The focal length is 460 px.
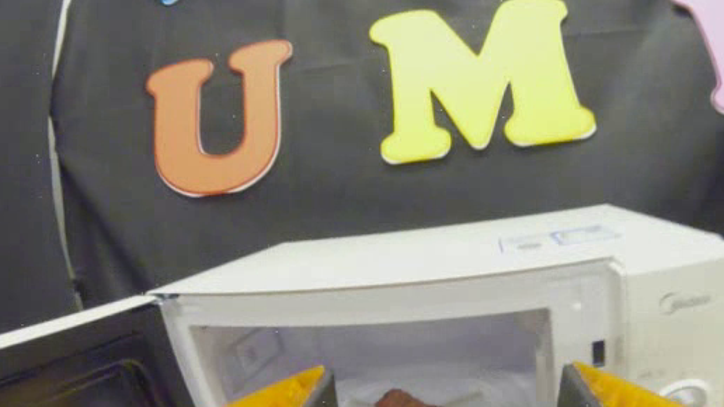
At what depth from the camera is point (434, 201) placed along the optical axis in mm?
740

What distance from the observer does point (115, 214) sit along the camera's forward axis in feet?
2.638

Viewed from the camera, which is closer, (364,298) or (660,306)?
(660,306)

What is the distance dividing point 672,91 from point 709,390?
629 millimetres

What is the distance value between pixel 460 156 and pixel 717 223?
481 mm

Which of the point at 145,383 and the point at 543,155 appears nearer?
the point at 145,383

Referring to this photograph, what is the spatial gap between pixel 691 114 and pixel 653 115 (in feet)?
0.246

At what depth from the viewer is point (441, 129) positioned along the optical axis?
0.738 metres

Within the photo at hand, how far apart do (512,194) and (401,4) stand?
44.2 cm

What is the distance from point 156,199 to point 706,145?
1.003 m

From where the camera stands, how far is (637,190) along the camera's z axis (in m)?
0.644

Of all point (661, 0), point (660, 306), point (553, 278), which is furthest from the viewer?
point (661, 0)

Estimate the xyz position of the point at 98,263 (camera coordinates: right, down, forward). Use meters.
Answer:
(-0.551, 0.139, 0.815)

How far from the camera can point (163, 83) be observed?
0.796m

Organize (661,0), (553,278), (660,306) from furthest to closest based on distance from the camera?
(661,0), (553,278), (660,306)

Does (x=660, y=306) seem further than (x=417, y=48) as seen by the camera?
No

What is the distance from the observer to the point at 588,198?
2.201 feet

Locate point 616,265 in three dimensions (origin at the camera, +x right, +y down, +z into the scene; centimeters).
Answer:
(16.0, 4.6, 24.9)

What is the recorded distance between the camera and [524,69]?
70.4 centimetres

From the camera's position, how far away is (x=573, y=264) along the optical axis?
26.5cm

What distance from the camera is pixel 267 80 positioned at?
30.53 inches

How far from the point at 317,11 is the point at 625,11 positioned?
0.574m

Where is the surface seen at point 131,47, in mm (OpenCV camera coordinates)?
(-502, -365, 814)
